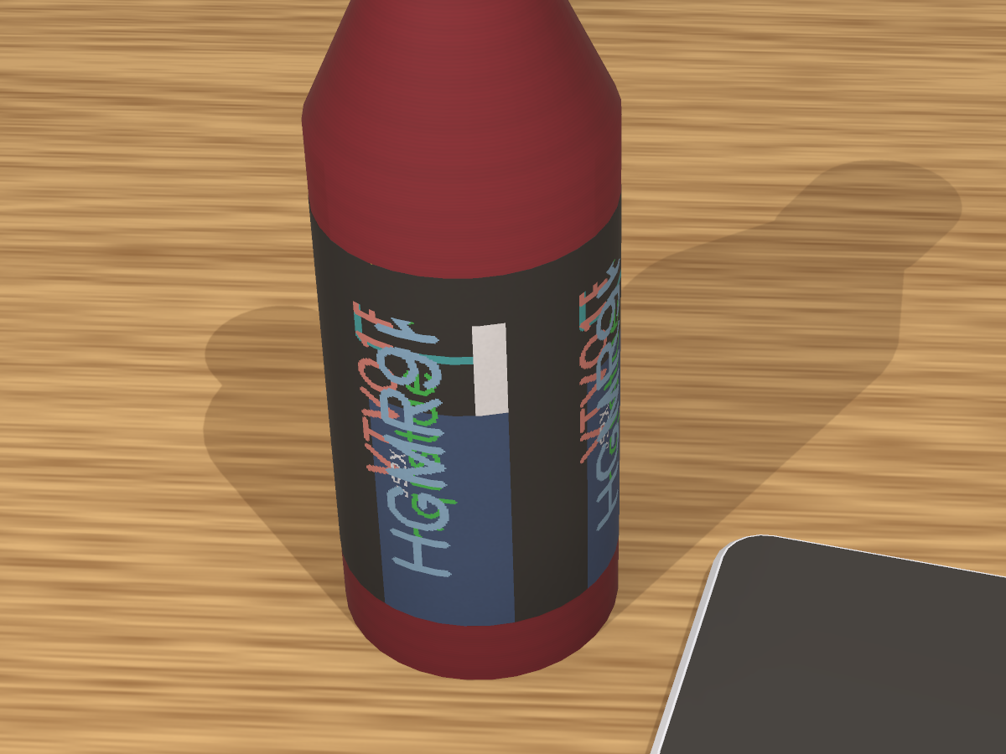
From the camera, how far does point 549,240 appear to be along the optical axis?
0.398 meters

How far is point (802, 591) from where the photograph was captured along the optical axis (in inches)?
18.30

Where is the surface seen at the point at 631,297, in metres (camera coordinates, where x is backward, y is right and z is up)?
(-0.556, 0.031, 0.019)

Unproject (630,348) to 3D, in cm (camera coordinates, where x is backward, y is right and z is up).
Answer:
(-54.1, 2.9, 0.7)

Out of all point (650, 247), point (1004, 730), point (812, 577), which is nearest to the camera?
point (1004, 730)

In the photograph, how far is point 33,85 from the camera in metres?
0.639

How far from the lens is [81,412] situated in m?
0.528

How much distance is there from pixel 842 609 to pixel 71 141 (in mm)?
262

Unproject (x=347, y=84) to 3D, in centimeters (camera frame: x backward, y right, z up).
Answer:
(-39.3, -2.6, 4.9)

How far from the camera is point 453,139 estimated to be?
0.386 metres

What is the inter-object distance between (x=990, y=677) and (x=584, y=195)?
127mm

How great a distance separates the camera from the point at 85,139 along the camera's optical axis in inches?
24.28

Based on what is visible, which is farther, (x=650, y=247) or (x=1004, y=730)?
(x=650, y=247)

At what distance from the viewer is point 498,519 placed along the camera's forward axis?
0.433 m

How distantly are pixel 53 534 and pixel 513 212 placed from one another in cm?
15.5

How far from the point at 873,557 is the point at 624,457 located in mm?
65

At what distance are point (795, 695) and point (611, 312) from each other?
0.271 feet

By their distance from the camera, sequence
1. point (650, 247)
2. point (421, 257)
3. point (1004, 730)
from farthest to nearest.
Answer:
point (650, 247), point (1004, 730), point (421, 257)

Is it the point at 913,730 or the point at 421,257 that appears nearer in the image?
the point at 421,257

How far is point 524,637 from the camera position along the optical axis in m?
0.454

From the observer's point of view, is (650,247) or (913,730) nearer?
(913,730)

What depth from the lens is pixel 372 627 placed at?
465mm

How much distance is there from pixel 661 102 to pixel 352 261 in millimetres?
235
